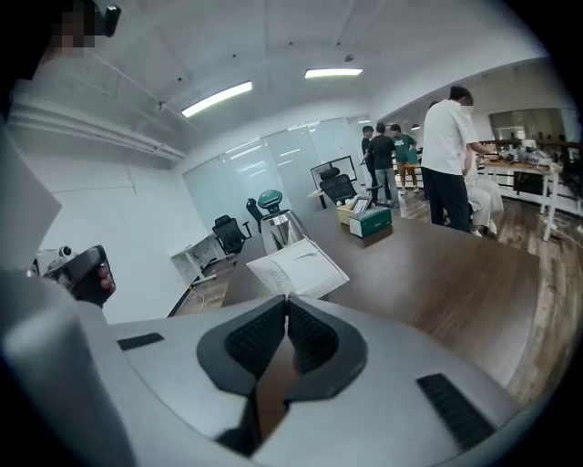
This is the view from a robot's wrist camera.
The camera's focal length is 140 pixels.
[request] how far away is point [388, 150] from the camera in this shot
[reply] 2.09 metres.
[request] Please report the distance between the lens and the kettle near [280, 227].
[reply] 0.36 metres.
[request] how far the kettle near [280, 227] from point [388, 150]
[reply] 2.99 metres.
